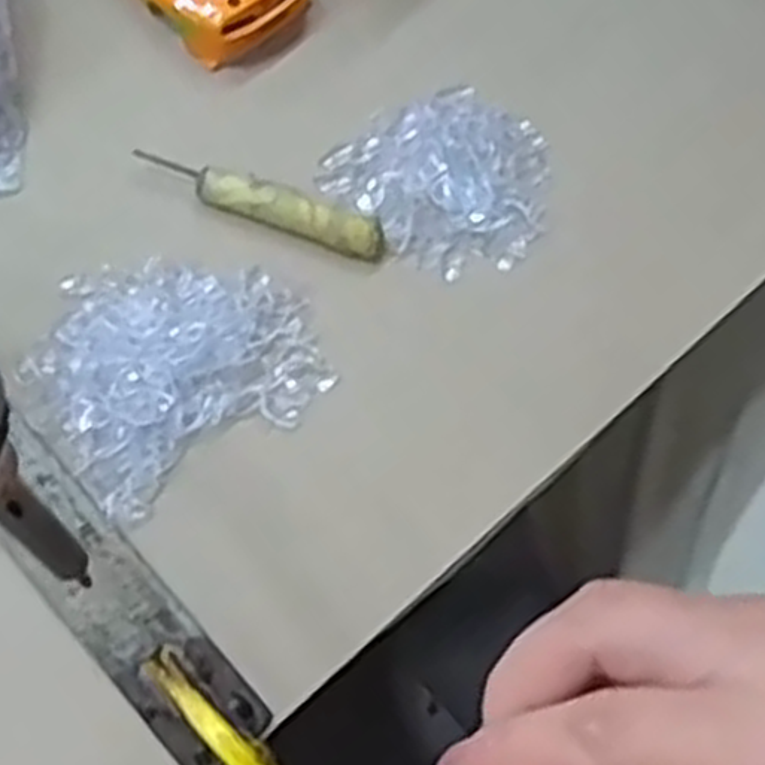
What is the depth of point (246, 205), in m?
0.396
